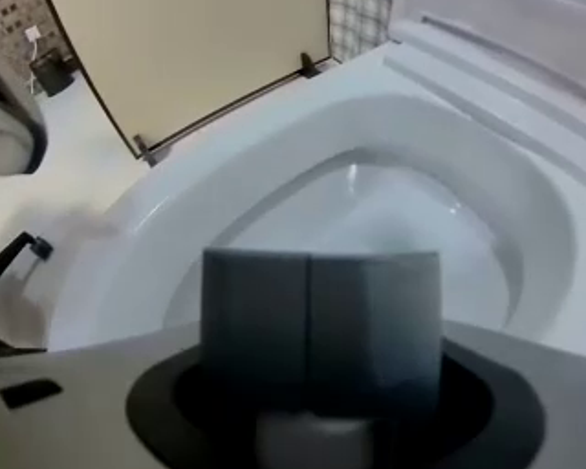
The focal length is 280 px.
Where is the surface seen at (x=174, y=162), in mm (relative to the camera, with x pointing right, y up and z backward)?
(-108, 61, -237)

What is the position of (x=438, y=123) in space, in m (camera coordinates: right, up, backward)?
(0.157, 0.115, -0.254)

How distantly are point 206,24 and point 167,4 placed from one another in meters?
0.136

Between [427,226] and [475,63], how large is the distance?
0.704 ft

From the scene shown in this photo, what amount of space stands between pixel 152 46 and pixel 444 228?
870mm

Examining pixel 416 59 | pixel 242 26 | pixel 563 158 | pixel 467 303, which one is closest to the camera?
pixel 563 158

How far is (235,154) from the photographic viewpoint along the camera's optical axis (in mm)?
237

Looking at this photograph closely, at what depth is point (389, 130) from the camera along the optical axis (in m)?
0.295

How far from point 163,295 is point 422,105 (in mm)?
316

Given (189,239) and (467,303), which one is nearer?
(189,239)

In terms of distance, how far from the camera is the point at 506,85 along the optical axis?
7.79 inches

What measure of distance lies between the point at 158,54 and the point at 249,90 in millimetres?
368

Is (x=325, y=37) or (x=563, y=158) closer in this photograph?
(x=563, y=158)

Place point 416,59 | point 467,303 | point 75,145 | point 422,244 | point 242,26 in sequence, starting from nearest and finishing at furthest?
1. point 416,59
2. point 467,303
3. point 422,244
4. point 242,26
5. point 75,145

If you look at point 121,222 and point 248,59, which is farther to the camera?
point 248,59

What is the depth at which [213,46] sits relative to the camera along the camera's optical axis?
29.60 inches

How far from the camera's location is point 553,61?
160 millimetres

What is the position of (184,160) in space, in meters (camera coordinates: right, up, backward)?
(-0.099, 0.063, -0.237)

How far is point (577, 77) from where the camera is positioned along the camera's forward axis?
0.491ft

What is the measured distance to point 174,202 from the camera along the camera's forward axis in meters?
0.221

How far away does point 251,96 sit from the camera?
38.08 inches

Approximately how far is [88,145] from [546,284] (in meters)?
1.355

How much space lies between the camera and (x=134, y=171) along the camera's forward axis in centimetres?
87.1
